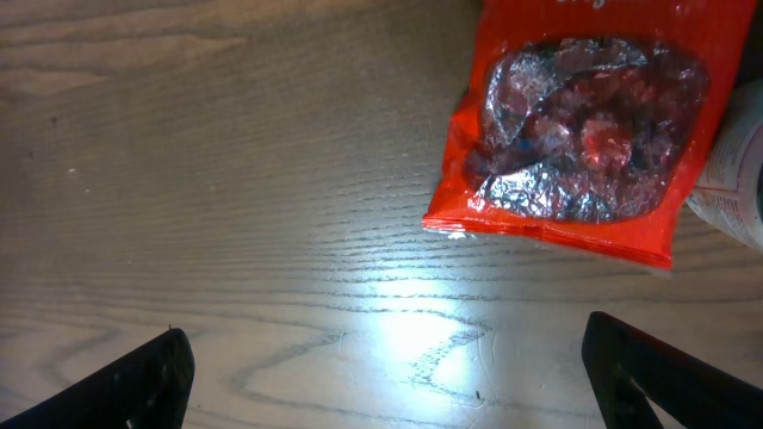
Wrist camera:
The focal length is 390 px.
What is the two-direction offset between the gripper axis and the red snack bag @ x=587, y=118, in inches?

Right by 3.2 inches, up by 1.7 inches.

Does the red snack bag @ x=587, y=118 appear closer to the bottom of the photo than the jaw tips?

No.

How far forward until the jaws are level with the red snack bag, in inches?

3.1 inches.

